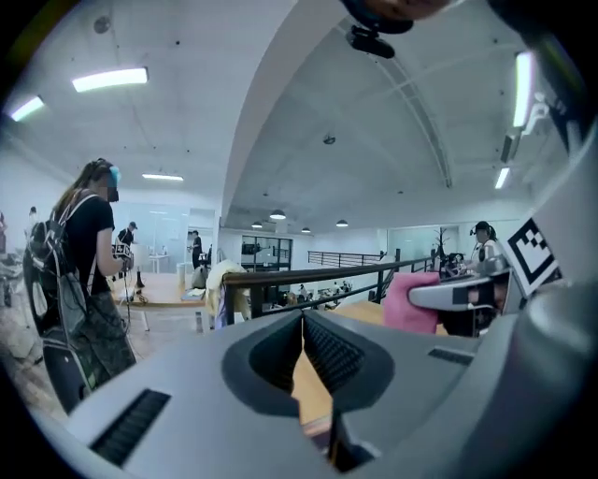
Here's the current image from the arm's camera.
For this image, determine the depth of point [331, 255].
Around 676.9 centimetres.
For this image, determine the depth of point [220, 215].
Around 472.5 centimetres.
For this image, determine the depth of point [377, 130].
Around 214.2 centimetres.
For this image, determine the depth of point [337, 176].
Around 382.0 centimetres.
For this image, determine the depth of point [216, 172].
Around 395.6 centimetres.
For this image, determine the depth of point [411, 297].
Around 15.1 centimetres.
